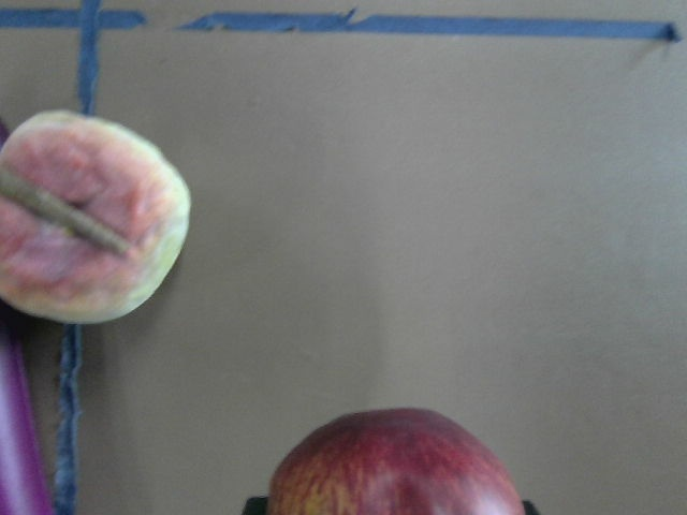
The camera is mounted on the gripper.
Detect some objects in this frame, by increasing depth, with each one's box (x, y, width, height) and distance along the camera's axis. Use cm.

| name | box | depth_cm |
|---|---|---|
| pink and green fruit | [0, 111, 190, 212] | 17.4 |
| purple eggplant | [0, 305, 53, 210] | 19.6 |

